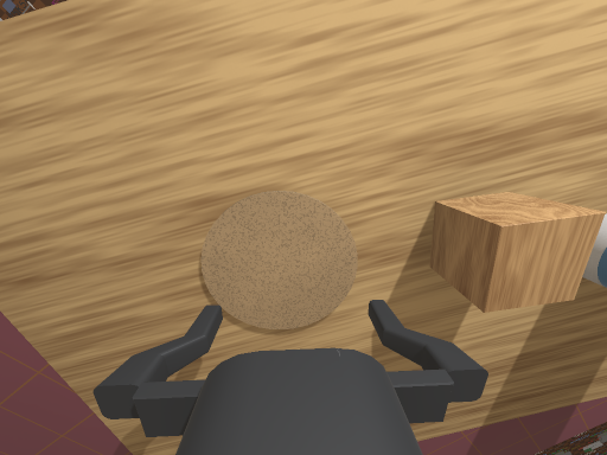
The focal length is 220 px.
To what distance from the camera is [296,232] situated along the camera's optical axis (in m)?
0.143

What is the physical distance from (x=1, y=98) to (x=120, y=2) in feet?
0.256

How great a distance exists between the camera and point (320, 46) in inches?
4.48

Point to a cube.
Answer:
(512, 249)

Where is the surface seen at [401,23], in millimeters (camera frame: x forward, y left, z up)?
(113, -49, 102)

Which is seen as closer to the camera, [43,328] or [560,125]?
[560,125]

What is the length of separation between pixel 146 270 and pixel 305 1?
0.178m

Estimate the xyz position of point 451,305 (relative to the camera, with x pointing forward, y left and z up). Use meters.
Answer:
(0.176, -0.116, -0.061)

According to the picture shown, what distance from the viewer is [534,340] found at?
19.5cm

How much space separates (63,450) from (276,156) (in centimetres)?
32.9

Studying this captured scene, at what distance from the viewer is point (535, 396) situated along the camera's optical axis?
0.729ft

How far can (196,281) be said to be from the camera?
155mm

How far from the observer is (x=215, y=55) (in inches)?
4.42

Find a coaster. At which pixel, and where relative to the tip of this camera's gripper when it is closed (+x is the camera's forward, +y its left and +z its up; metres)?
(279,260), offset (0.017, 0.012, 0.027)

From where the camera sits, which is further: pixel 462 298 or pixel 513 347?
pixel 513 347

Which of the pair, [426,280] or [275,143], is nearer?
[275,143]

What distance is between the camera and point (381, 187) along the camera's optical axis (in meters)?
0.141

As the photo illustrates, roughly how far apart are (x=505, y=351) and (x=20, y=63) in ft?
1.237

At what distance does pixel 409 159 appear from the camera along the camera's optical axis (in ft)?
0.445
